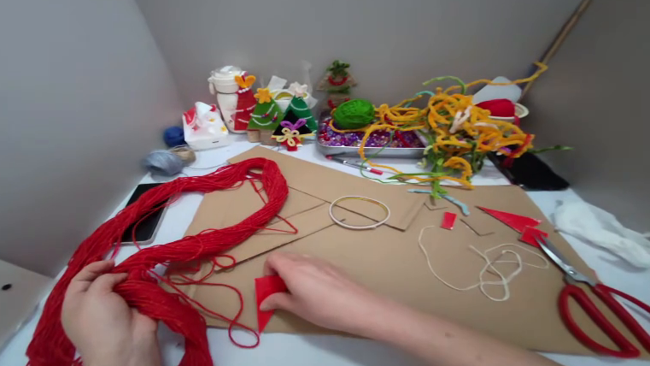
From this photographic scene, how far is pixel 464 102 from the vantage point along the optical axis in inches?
19.04

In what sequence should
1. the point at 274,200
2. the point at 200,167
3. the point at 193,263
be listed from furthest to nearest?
the point at 200,167 > the point at 274,200 > the point at 193,263

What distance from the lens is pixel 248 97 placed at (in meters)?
0.540

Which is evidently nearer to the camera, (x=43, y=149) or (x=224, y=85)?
(x=43, y=149)

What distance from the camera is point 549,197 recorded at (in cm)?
49.1

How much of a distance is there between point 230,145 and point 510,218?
1.815ft

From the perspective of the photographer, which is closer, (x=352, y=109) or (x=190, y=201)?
(x=190, y=201)

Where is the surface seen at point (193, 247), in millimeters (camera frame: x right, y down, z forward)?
(-168, 110, 322)

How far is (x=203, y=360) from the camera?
267 mm

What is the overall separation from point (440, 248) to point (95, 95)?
62.7 cm

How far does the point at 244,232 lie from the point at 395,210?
0.235 metres

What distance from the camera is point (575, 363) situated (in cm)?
30.4

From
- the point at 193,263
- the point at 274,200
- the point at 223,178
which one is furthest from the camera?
the point at 223,178

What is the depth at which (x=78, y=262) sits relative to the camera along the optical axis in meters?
0.330

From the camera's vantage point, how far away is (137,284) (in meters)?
0.260

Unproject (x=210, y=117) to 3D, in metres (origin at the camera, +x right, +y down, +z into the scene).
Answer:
(-0.254, -0.193, 0.555)

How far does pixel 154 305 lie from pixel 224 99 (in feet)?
1.701

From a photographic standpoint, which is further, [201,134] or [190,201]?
[201,134]

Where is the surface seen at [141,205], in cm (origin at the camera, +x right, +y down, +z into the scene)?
(-29.9, 4.8, 39.7)

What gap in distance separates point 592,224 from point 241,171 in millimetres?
559

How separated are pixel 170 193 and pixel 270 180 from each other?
0.574 ft

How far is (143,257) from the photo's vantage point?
0.291m

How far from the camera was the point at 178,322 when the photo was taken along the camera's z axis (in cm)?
24.3
